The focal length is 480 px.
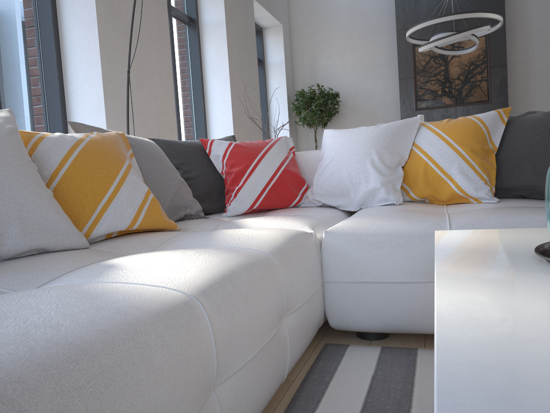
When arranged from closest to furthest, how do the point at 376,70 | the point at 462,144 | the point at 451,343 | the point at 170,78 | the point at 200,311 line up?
the point at 451,343, the point at 200,311, the point at 462,144, the point at 170,78, the point at 376,70

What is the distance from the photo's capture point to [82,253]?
1279mm

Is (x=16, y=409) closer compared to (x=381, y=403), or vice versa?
(x=16, y=409)

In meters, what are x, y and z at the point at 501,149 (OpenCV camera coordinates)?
(0.98, -0.25, 2.06)

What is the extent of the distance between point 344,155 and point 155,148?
86 cm

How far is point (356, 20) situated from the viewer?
7.71 m

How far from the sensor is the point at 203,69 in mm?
5641

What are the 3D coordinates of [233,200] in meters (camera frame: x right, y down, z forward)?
(-0.19, -0.03, 2.23)

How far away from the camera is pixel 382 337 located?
168 cm

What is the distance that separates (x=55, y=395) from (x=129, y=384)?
11cm

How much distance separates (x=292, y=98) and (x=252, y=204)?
6095 millimetres

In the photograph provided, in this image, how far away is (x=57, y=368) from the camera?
0.53m

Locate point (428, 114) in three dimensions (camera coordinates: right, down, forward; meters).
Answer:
(2.32, -1.38, 7.17)

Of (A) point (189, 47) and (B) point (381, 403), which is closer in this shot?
(B) point (381, 403)

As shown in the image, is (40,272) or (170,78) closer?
(40,272)

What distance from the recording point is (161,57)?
13.7 feet

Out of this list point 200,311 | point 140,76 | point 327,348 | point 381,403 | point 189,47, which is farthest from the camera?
point 189,47

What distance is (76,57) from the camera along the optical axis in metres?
3.45

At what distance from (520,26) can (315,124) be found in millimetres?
3299

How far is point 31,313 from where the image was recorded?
67 centimetres

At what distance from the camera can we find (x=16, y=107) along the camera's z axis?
3254 mm

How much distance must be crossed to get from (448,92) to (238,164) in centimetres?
568

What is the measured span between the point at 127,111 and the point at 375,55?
18.8 ft
